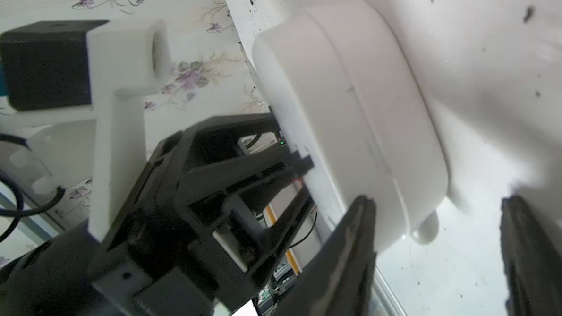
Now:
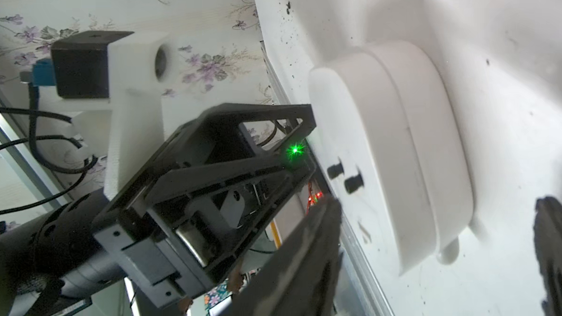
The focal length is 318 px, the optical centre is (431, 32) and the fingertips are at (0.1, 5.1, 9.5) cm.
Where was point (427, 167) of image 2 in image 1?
[381, 134]
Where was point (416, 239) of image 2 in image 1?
[385, 218]
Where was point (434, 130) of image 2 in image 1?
[384, 91]
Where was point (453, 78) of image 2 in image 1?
[402, 29]
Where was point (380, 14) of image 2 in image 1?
out of view
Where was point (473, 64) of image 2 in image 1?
[417, 6]
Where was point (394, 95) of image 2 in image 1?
[331, 55]
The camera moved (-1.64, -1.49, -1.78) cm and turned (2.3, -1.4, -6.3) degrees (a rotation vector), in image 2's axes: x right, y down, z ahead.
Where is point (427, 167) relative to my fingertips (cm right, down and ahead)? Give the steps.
Match in image 1: (381, 134)
Lens distortion: small
Without the rotation = (381, 134) rotated by (-2.3, 1.4, 6.3) degrees = (377, 142)
Disparity in x = 377 − 427 = -50 px
Pixels from centre = 377 − 431 = -54 px
Depth = (focal length × move right − pixels from centre × move ahead) ÷ disparity = (318 × (-1.64) − (-54) × (-1.78)) ÷ (-50) = (-521.52 − 96.12) ÷ (-50) = -617.64 ÷ (-50) = 12.4 cm
Right of the camera ≈ -0.2 cm
Down from the camera ≈ 4.9 cm
From the fingertips = (right, down, depth) − fingertips = (-0.2, 4.9, 12.4) − (0.1, 5.1, 9.5) = (-0.3, -0.2, 2.9) cm
Between the fingers? no
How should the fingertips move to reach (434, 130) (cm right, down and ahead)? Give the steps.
Match in image 1: (384, 91)
Lens distortion: small
Without the rotation = (384, 91) rotated by (-2.3, 1.4, 6.3) degrees = (385, 99)
Disparity in x = 385 − 434 = -49 px
Pixels from centre = 385 − 431 = -46 px
Depth = (focal length × move right − pixels from centre × move ahead) ÷ disparity = (318 × (-1.64) − (-46) × (-1.78)) ÷ (-49) = (-521.52 − 81.88) ÷ (-49) = -603.4 ÷ (-49) = 12.3 cm
Right of the camera ≈ 0.1 cm
Down from the camera ≈ 3.5 cm
From the fingertips = (right, down, depth) − fingertips = (0.1, 3.5, 12.3) − (0.1, 5.1, 9.5) = (0.0, -1.6, 2.8) cm
Between the fingers? no
